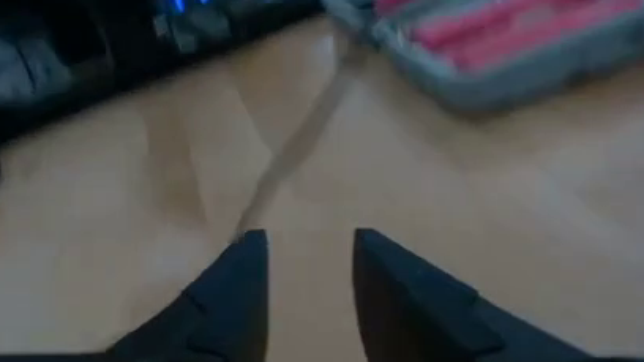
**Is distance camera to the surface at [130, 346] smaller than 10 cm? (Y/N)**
Y

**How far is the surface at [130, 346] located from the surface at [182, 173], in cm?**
23.9 cm

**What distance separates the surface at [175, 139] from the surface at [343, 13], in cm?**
15.9 cm

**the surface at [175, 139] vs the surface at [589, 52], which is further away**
the surface at [175, 139]

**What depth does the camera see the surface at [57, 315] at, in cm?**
21.2 cm

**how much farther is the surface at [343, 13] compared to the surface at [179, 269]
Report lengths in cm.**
16.9 cm

